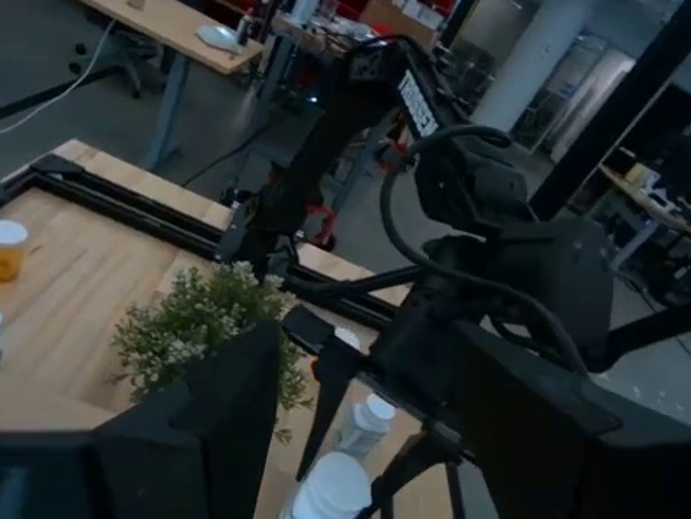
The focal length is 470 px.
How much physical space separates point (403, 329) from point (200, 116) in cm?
341.1

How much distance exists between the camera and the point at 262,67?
2.73 metres

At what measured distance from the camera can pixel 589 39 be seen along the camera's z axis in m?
5.20

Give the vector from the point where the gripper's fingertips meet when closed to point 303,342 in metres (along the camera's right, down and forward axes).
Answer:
(-0.036, 0.039, 0.220)

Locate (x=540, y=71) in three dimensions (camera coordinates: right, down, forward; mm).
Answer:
(2240, -2163, 5436)

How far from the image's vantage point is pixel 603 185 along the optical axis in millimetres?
5343

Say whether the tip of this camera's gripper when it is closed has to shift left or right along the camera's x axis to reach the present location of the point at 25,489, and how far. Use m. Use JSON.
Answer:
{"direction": "left", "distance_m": 0.030}

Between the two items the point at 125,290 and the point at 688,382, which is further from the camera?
the point at 688,382

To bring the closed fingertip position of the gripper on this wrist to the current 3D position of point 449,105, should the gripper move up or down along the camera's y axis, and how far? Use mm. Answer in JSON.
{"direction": "up", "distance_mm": 165}

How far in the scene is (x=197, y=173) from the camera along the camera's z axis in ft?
8.90

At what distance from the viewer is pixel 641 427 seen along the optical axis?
2.44 inches

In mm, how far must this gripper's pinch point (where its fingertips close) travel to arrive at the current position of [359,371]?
229

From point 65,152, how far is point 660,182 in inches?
231.86

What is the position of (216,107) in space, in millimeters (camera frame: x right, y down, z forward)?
(-1013, -1190, 3619)

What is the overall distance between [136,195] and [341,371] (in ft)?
2.09

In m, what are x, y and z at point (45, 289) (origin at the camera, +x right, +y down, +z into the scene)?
(-0.384, 0.038, 0.576)

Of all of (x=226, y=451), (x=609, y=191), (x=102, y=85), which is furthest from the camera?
(x=609, y=191)

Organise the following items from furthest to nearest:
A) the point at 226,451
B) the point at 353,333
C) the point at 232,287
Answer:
the point at 353,333 → the point at 232,287 → the point at 226,451

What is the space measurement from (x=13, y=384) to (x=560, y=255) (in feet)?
1.27

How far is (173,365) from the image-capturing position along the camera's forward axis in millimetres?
379

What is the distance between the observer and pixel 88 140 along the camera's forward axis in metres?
2.54

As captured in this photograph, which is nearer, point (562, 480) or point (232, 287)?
point (562, 480)

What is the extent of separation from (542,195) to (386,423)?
0.41 m

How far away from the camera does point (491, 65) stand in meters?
5.54

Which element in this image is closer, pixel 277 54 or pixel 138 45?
pixel 277 54

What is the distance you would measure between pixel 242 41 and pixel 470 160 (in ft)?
7.83

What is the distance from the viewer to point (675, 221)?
491.0 cm
